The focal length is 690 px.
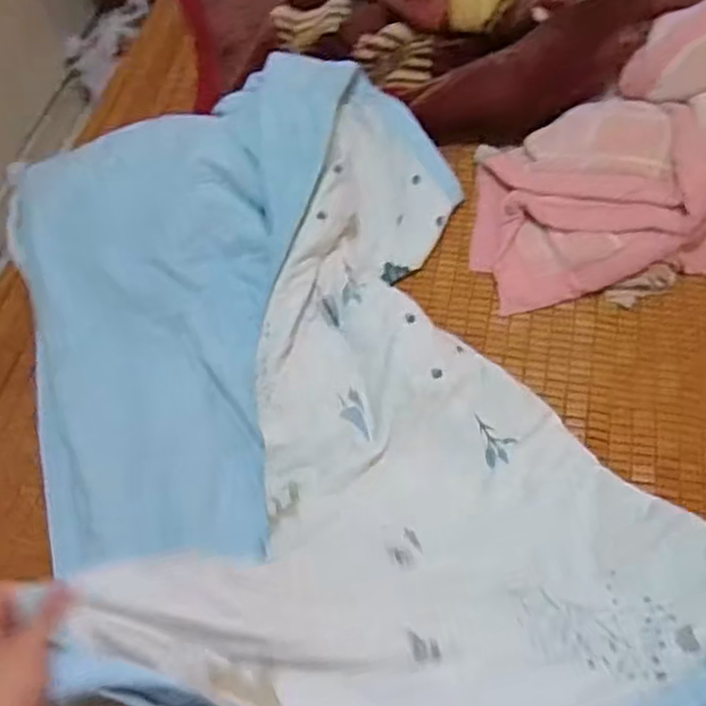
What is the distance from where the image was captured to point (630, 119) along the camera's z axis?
3.550 feet

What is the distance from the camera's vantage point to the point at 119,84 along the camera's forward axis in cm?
148.0

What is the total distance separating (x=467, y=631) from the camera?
0.65 meters

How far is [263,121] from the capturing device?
1096 millimetres

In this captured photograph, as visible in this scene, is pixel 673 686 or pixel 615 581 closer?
pixel 673 686

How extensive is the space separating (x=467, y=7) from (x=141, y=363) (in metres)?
0.84

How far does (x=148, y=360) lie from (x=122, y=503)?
0.647ft

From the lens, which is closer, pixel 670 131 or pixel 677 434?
pixel 677 434

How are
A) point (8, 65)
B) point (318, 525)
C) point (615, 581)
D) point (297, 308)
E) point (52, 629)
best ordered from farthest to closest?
point (8, 65), point (297, 308), point (318, 525), point (615, 581), point (52, 629)

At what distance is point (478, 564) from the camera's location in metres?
0.73

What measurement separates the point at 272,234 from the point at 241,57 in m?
0.53

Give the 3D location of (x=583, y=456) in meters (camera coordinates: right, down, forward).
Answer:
(0.294, 0.133, 0.847)

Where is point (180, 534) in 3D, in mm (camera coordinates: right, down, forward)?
(-218, 235, 890)

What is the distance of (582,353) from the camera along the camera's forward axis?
964 mm

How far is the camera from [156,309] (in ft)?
3.33

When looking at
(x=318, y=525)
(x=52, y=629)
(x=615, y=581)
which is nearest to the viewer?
(x=52, y=629)

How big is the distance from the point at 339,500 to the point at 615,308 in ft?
1.61

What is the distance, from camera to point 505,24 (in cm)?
122.6

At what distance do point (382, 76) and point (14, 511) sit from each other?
0.97m

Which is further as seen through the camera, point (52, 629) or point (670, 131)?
point (670, 131)

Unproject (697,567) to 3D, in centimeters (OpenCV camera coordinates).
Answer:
(31.9, 19.9, 60.3)

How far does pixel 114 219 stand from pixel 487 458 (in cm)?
64.7

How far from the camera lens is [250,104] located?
3.679 feet
